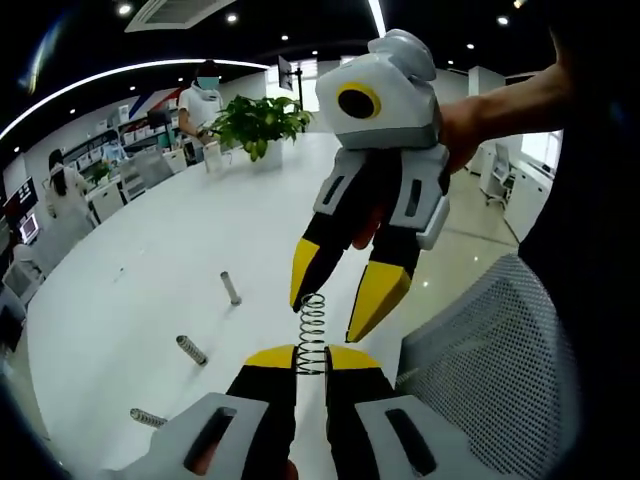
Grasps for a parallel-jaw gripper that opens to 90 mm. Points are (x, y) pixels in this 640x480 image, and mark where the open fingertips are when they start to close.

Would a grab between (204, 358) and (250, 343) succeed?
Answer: No

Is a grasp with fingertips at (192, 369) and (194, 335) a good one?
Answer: Yes

